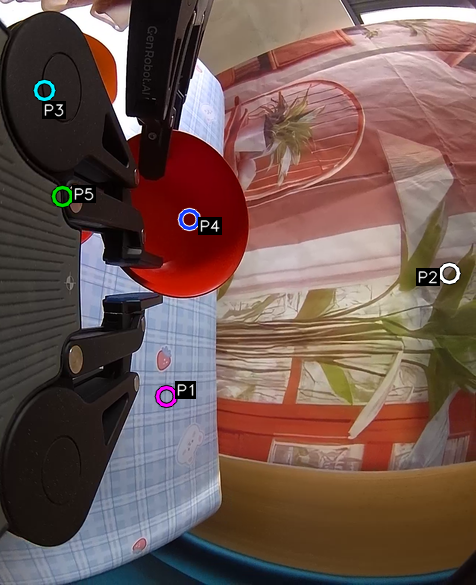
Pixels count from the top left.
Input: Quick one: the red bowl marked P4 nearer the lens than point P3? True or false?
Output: false
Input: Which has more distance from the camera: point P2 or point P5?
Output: point P2
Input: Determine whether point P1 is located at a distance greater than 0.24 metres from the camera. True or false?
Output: true
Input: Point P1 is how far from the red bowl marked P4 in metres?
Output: 0.237
